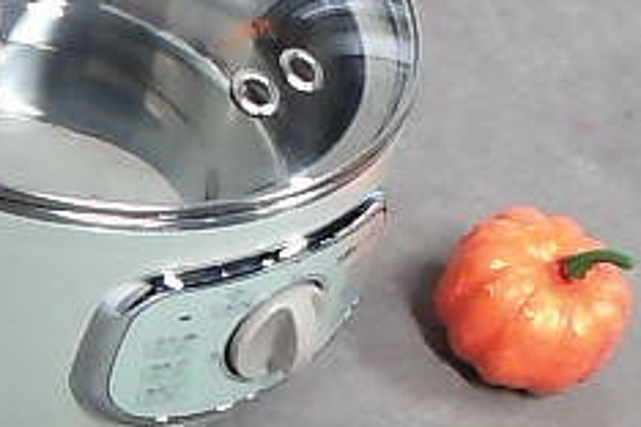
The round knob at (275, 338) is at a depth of 397 millimetres.
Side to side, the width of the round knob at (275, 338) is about 37 millimetres.
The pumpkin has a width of 78 millimetres.
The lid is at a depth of 509 millimetres.
